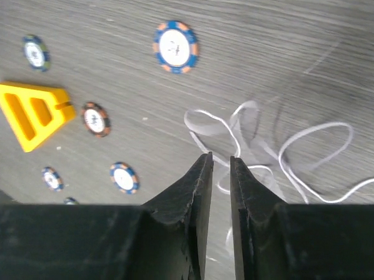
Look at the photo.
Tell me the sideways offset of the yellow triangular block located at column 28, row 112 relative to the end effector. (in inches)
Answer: It comes to 9.2 inches to the left.
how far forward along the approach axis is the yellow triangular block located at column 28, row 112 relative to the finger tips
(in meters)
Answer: Close to 0.139 meters.
